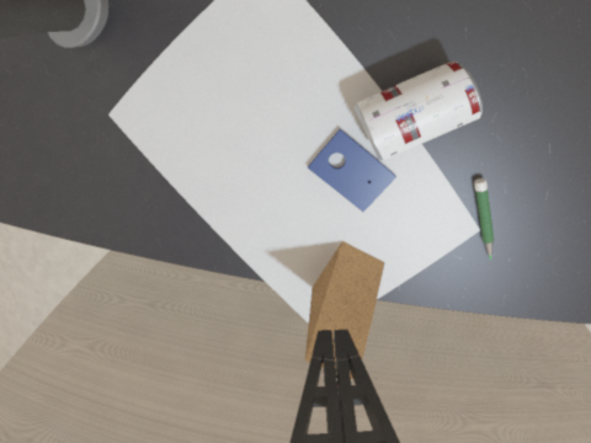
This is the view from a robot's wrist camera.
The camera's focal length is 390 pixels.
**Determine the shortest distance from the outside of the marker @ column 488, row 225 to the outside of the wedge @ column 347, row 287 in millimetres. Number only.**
131

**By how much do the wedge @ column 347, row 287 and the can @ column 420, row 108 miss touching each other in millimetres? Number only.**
124

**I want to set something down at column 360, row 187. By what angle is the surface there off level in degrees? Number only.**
0

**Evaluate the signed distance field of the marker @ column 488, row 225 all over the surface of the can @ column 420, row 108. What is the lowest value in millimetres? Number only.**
83

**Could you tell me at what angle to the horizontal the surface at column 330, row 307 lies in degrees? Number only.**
60

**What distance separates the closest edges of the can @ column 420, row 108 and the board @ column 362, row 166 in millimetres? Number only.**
10

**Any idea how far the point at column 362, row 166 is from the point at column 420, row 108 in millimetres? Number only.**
108

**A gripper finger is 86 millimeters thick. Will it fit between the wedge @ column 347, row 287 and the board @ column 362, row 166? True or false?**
false

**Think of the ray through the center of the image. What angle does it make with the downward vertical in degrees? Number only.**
25

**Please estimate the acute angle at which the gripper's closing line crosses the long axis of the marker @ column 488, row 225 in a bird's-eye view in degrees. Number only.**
72

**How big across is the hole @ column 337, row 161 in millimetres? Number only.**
19

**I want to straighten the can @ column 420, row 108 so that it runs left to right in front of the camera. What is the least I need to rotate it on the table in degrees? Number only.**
28

